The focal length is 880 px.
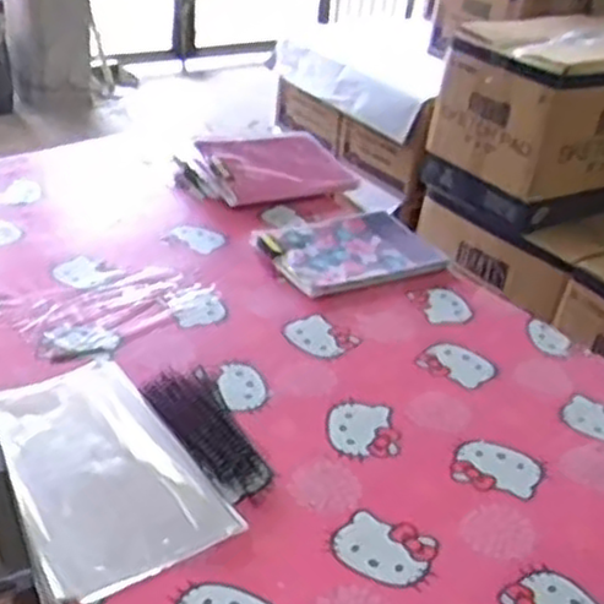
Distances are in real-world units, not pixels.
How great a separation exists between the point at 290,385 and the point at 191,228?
0.346 metres

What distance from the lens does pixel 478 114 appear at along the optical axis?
6.655 feet

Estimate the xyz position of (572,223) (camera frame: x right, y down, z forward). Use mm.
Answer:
(632, -183, 2103)

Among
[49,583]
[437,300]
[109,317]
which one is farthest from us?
[437,300]

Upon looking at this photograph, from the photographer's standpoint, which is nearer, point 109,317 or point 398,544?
point 398,544

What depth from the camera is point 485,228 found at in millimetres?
2126

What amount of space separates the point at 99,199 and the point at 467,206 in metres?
1.146

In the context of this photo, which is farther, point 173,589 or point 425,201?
point 425,201

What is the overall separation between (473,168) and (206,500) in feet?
5.003

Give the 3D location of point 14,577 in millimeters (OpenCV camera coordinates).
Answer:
(-182, 175, 551)

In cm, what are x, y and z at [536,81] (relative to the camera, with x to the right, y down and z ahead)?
(49.0, -46.2, 188.5)

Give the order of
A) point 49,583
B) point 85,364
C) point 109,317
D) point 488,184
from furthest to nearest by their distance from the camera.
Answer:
point 488,184 > point 109,317 > point 85,364 > point 49,583

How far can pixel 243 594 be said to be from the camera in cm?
67.6

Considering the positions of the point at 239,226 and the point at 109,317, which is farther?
the point at 239,226

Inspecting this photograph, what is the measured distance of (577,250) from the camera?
2.056 meters

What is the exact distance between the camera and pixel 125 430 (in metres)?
0.817

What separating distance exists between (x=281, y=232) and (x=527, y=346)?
35.1 centimetres

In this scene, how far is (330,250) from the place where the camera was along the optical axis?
115.3 centimetres

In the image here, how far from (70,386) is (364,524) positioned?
12.40 inches

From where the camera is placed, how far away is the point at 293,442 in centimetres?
83.6

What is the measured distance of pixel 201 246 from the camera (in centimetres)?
113.9

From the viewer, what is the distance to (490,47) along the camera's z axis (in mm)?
1994

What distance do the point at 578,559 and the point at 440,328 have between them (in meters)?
0.360
